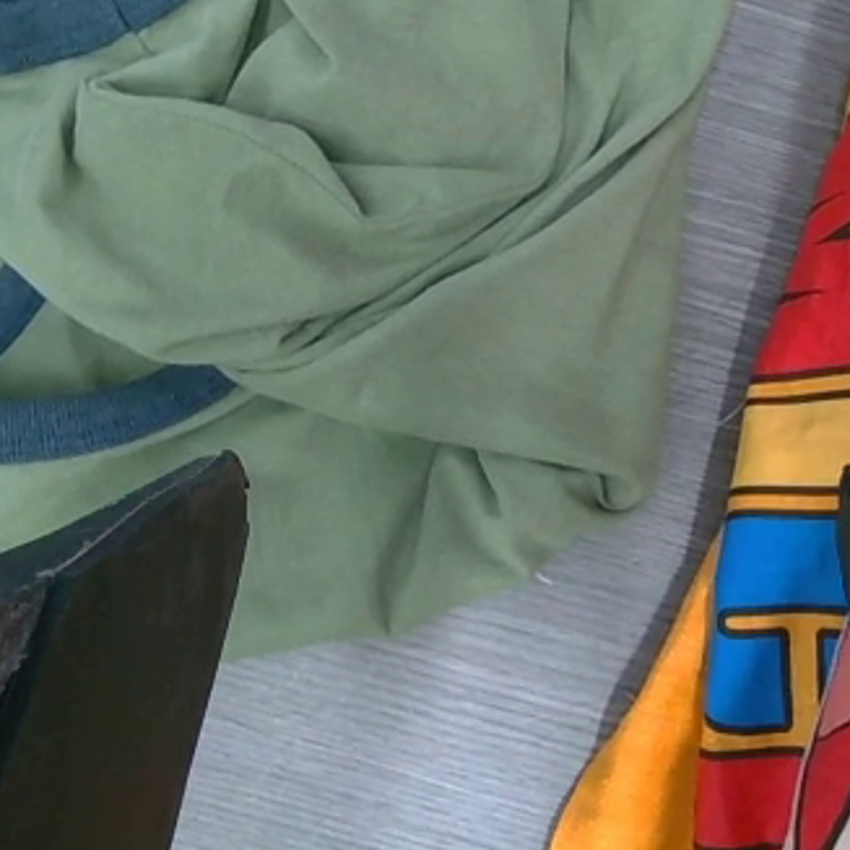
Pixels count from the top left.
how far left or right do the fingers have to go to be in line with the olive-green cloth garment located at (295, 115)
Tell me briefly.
Just about 61 millimeters left.
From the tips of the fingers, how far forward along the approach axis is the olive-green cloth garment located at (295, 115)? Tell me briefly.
124 millimeters or so.
